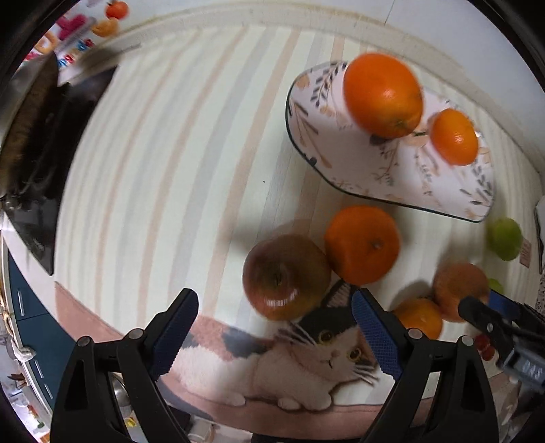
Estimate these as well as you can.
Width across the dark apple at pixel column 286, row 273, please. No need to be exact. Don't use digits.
six centimetres
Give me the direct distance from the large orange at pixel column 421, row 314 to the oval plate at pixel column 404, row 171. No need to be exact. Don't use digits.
thirteen centimetres
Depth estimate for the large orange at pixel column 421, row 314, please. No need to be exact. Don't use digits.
thirteen centimetres
